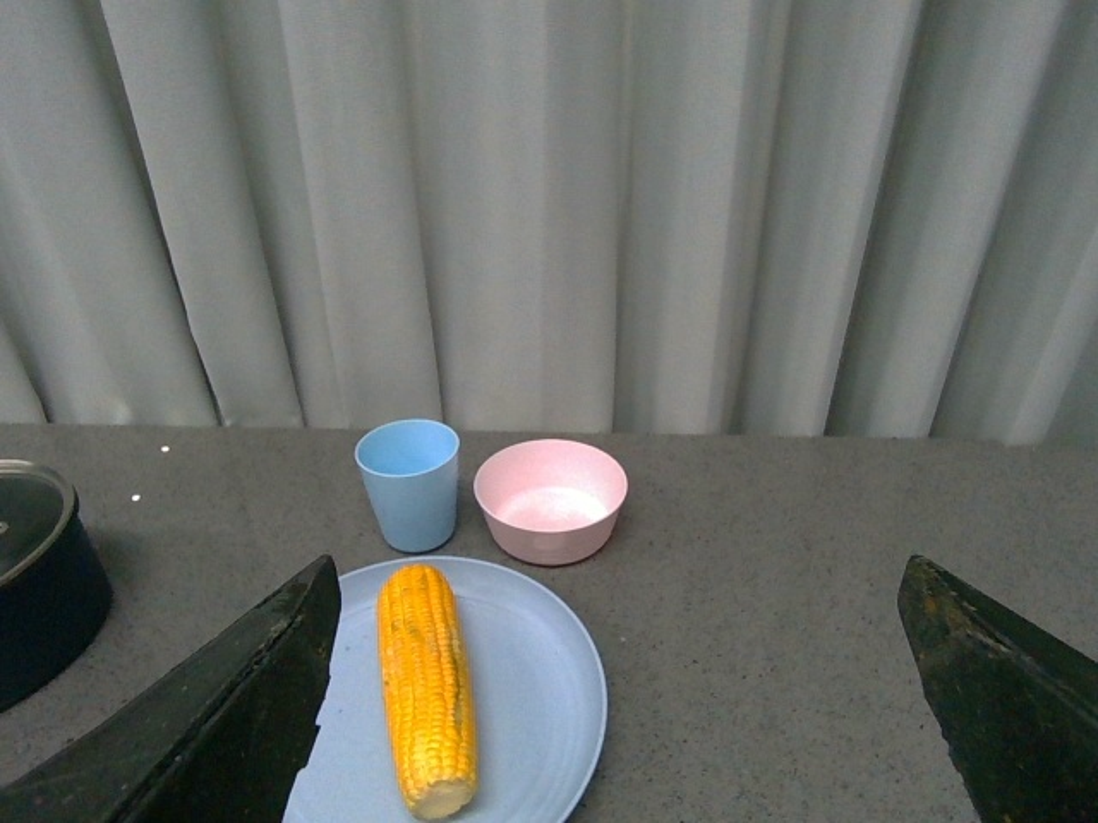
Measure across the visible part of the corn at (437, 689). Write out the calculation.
Real span ≈ 4.9 cm
Opposite edges: (383, 697), (471, 685)
Span in pixels = sqrt((471 - 383)^2 + (697 - 685)^2) = 89 px
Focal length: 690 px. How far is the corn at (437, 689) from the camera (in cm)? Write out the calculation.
Distance from the camera = focal length * real span / span in pixels = 690 * 4.9 / 89 = 38.0 cm
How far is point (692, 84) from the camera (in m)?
0.529
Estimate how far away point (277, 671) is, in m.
0.078
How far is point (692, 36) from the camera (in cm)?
51.2
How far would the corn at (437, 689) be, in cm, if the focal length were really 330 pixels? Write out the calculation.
Distance from the camera = focal length * real span / span in pixels = 330 * 4.9 / 89 = 18.2 cm
